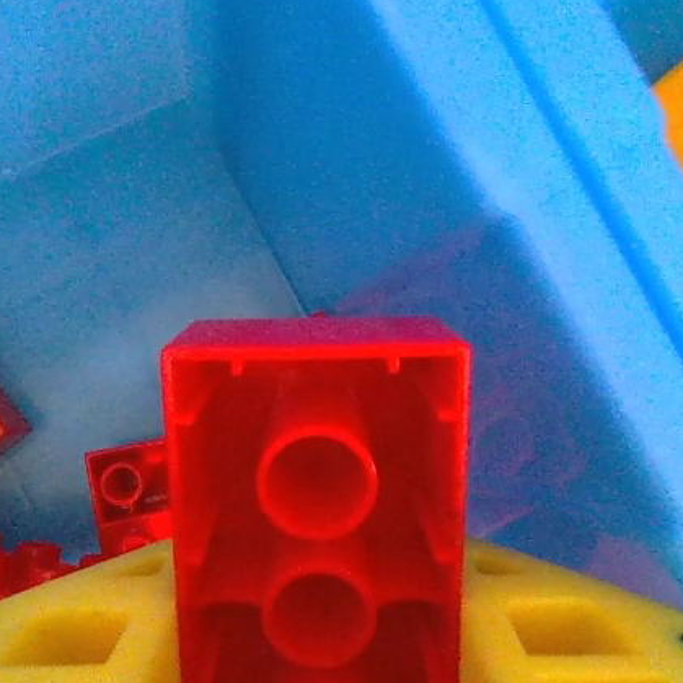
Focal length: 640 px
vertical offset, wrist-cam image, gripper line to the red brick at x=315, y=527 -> 2.6 cm up
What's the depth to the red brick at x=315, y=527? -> 6.5 cm
